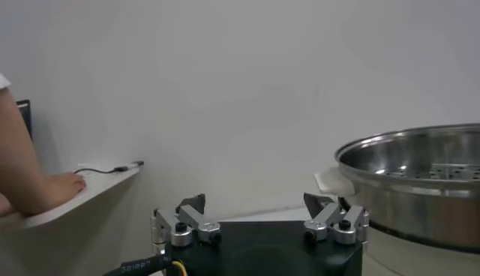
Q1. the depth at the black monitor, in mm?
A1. 701 mm.

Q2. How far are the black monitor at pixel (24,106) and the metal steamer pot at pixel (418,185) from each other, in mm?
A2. 935 mm.

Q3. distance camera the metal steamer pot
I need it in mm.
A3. 249 mm.

